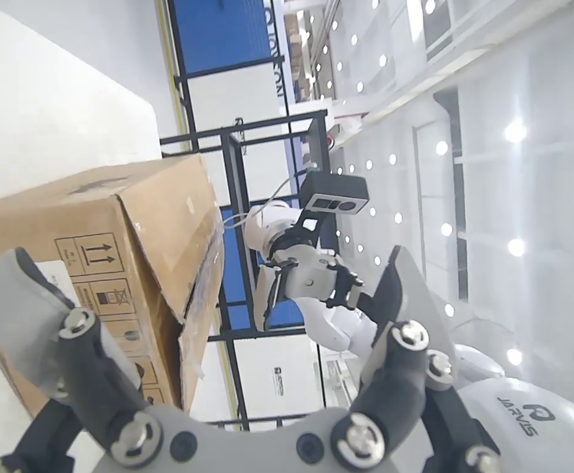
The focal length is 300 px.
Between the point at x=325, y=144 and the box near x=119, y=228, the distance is 92.9 cm.
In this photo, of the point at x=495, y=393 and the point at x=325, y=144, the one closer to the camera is the point at x=495, y=393.
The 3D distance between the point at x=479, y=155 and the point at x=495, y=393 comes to 470.5 cm.
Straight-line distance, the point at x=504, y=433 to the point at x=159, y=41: 341.4 cm.
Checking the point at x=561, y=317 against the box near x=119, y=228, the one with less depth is the box near x=119, y=228.
